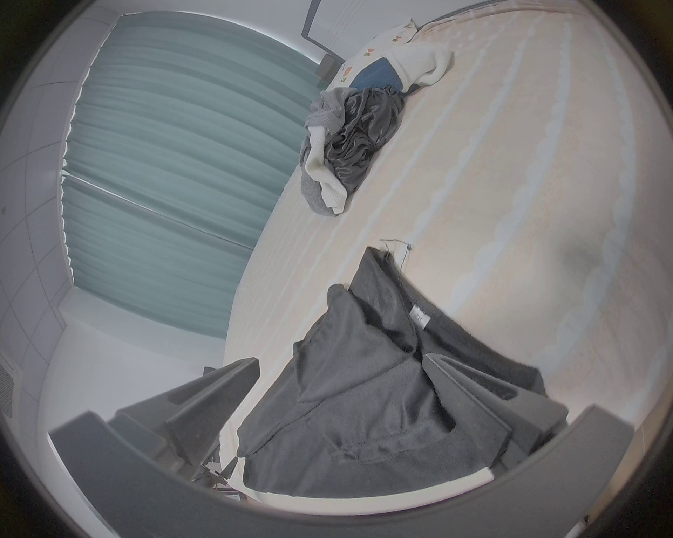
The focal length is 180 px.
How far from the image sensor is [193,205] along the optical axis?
1.294 meters

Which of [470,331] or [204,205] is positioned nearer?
[470,331]

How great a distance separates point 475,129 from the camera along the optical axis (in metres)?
0.137

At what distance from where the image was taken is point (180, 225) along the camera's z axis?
1346mm

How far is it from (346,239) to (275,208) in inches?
39.75

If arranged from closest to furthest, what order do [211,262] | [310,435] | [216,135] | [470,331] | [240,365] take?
[240,365], [470,331], [310,435], [216,135], [211,262]

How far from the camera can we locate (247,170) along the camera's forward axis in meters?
1.294

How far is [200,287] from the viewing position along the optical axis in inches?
69.78

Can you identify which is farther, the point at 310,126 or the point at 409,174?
the point at 310,126

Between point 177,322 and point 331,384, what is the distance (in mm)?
2843

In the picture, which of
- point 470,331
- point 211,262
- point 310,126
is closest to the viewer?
point 470,331

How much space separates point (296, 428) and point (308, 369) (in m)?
0.099

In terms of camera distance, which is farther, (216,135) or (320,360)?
(216,135)

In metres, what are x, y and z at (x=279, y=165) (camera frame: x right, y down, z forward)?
(-0.468, -0.864, 1.345)

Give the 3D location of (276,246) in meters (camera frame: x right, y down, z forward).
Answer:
(-0.229, -0.088, 0.677)

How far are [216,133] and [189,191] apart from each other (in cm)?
53.7

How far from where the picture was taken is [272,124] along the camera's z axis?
1.136m

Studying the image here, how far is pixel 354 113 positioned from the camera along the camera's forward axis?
0.256 metres

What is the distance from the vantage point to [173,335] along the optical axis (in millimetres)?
1894

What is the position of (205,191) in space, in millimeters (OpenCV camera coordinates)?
(-1115, -668, 1268)

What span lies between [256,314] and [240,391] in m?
0.591

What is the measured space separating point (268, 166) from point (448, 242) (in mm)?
1584

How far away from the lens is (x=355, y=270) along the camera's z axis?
9.37 inches
